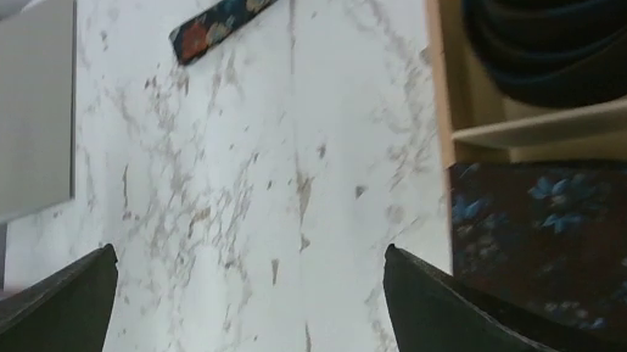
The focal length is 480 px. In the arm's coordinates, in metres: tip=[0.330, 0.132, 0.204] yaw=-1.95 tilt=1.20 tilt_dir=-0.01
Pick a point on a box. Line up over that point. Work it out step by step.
Box: pixel (566, 130)
Where the gripper would land: (464, 268)
Error right in the picture ≈ 0.068 m
Error up in the picture ≈ 0.061 m
Picture right, in the arm's axes = (cos(yaw), sin(yaw)) = (cos(-1.95), sin(-1.95)) = (-0.370, -0.929)
Picture up, in the arm's axes = (-sin(yaw), cos(yaw)) = (0.929, -0.370)
Move = error right × picture right + error up × picture up = 0.068 × (-0.370, -0.929) + 0.061 × (0.929, -0.370) = (0.032, -0.086) m
Goal = tip + move = (0.330, 0.132) + (0.032, -0.086) = (0.362, 0.046) m
Distance to move = √(0.032² + (-0.086)²) = 0.092 m
Lined up to begin with (within 0.02 m)? 0.092 ≥ 0.02, so no
